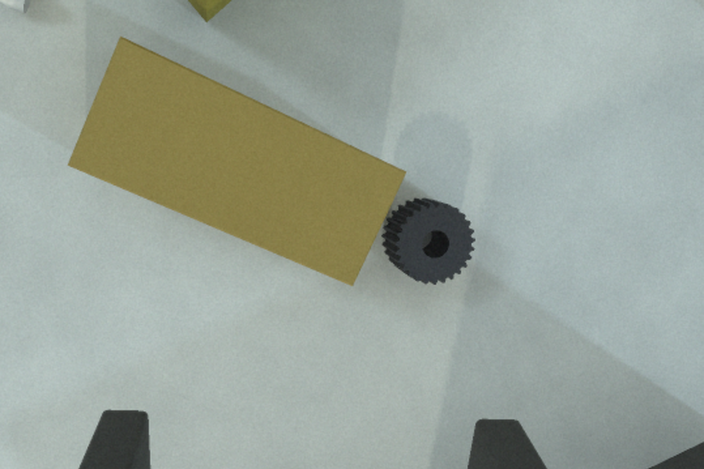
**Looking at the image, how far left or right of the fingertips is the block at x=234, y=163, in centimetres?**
Left 1.8cm

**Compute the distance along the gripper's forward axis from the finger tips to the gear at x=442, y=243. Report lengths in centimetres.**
Around 9.0cm

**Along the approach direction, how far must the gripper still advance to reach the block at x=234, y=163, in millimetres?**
Around 69mm

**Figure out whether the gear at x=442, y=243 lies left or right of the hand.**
Right

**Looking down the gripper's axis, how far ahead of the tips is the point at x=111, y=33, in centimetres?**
Around 10.0cm

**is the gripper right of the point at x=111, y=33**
Yes

